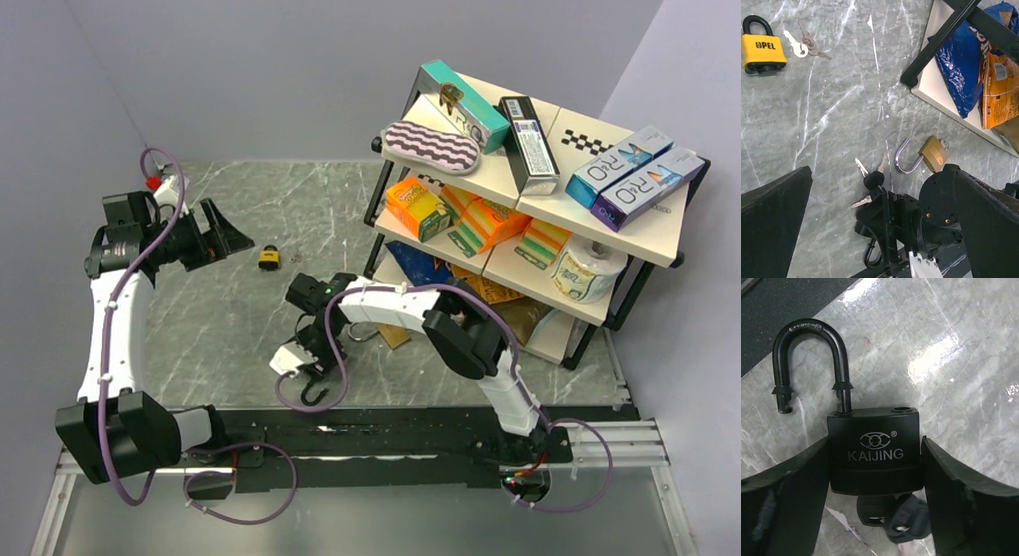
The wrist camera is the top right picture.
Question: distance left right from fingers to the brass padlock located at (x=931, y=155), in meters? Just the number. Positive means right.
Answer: 0.083

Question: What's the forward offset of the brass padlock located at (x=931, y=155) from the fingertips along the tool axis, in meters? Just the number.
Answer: 0.226

